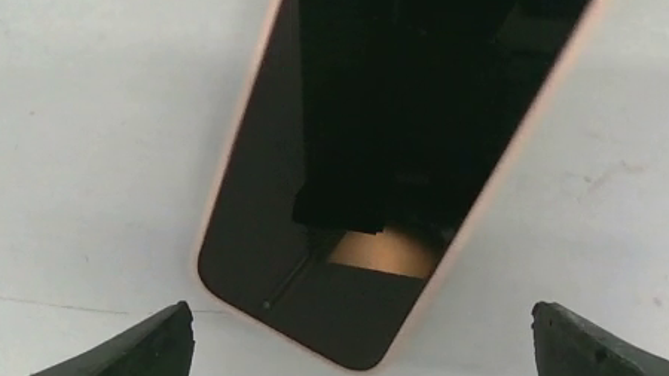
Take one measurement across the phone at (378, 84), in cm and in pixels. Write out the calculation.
Real span ≈ 7.0 cm
Edges: (271, 24), (503, 155)
Apparent span = √((503 − 271)² + (155 − 24)²) = 266 px
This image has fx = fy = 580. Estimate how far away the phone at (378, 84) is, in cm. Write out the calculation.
Distance = focal length × real span / apparent span = 580 × 7.0 / 266 = 15.3 cm
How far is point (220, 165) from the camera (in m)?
0.184
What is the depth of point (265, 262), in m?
0.182
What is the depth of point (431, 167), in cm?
15.8
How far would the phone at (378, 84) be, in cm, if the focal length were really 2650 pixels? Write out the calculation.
Distance = focal length × real span / apparent span = 2650 × 7.0 / 266 = 69.7 cm
